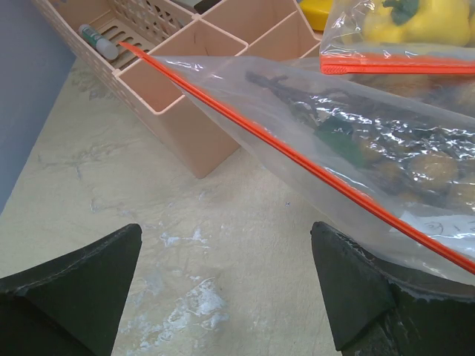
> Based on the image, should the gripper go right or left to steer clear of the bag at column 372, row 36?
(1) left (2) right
1
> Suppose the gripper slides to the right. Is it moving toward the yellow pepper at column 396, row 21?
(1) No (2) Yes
2
